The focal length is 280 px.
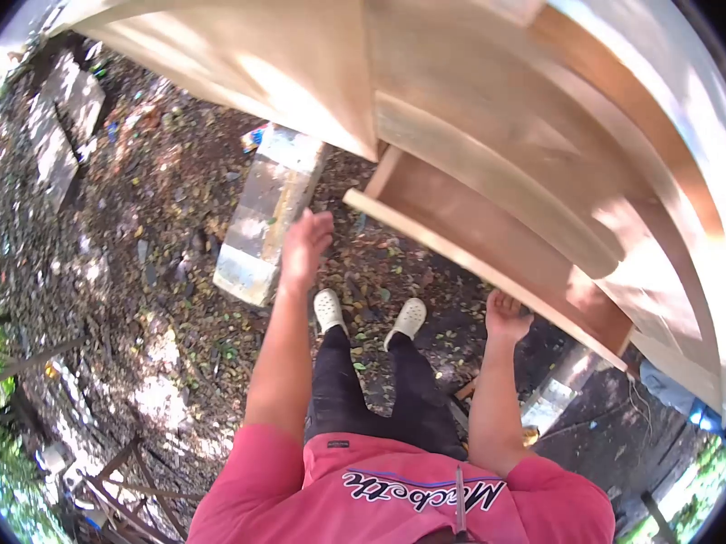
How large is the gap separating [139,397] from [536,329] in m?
2.51

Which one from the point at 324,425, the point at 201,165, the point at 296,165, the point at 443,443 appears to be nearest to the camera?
the point at 443,443

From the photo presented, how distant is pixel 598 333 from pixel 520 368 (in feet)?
2.54

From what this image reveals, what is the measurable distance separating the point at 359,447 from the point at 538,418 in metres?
0.84

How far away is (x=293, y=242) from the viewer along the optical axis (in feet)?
1.51

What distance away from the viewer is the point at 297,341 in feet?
1.39

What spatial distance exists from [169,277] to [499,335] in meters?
1.47

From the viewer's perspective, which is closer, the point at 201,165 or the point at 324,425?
the point at 324,425

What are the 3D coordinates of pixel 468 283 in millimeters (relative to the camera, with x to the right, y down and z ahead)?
(483, 54, 1211)

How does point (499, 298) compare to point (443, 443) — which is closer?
point (443, 443)

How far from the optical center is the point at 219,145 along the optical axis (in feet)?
3.63

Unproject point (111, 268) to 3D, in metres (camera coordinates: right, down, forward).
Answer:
(-1.553, -0.025, 1.198)

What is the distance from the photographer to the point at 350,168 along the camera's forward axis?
3.569 feet

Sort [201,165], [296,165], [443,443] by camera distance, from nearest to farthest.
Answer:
1. [443,443]
2. [296,165]
3. [201,165]

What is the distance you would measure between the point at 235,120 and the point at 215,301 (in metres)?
0.89

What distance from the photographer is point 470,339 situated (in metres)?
1.25

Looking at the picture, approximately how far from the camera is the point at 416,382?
0.69m

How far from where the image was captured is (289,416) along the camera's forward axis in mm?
347

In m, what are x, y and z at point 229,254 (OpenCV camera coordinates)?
(-0.429, -0.056, 0.824)

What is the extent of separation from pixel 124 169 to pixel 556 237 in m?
1.92

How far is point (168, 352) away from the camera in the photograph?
50.39 inches

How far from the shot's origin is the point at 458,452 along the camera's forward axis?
0.50 m
